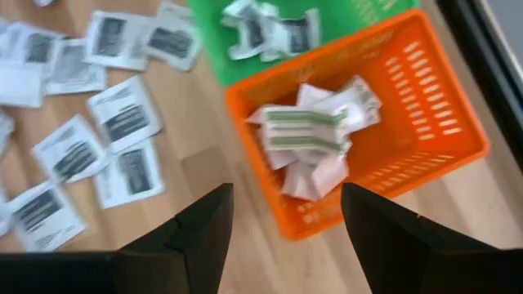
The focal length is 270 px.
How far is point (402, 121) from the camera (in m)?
0.233
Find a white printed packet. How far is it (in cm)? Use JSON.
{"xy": [69, 153], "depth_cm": 23.1}
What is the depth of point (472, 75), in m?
0.238
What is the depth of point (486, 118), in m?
0.235
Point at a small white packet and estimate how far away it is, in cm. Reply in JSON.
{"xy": [47, 221], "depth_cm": 22.6}
